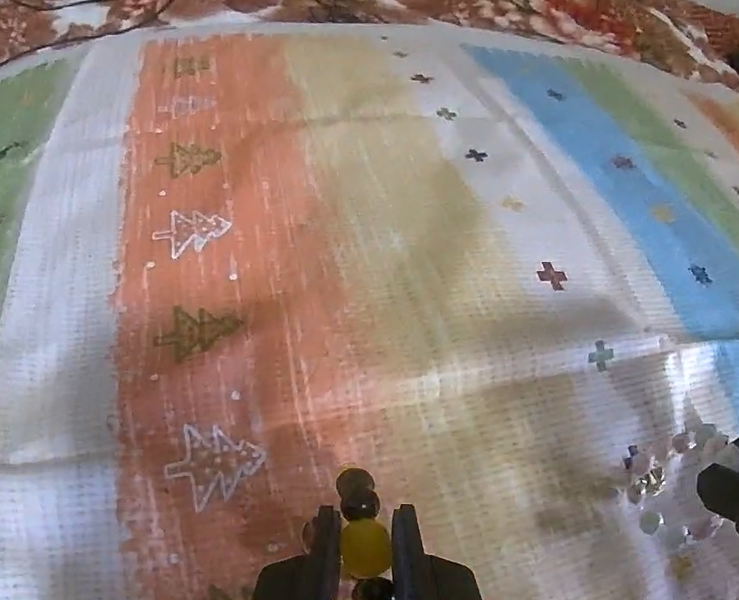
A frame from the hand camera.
In the real scene, the spot at pixel (585, 0) and the spot at pixel (259, 70) are separated by 21.9 inches, point to point.
The spot at pixel (111, 424) lies at roughly 7.6 inches from the camera.
The distance from the camera to the spot at pixel (184, 355) is 8.6 inches.
The estimated depth of the spot at pixel (268, 92) from the camera is 14.5 inches.
Between the spot at pixel (301, 474) and the spot at pixel (486, 330), the one lying at greater depth is the spot at pixel (486, 330).
